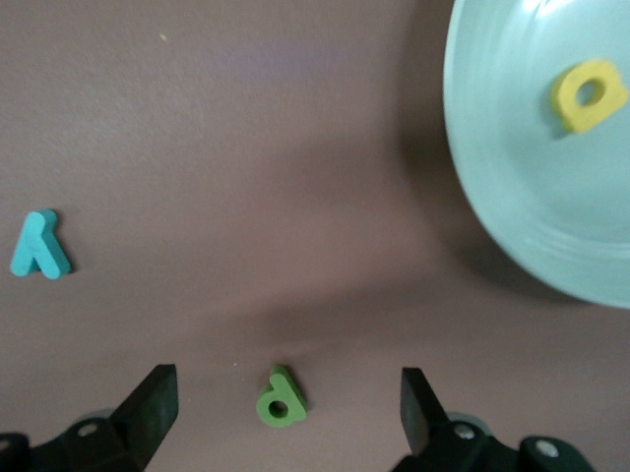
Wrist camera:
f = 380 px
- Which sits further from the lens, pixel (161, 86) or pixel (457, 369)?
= pixel (457, 369)
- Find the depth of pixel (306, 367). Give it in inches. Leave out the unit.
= 8.0
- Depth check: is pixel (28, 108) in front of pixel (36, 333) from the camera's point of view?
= yes
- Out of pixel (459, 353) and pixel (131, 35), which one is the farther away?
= pixel (459, 353)
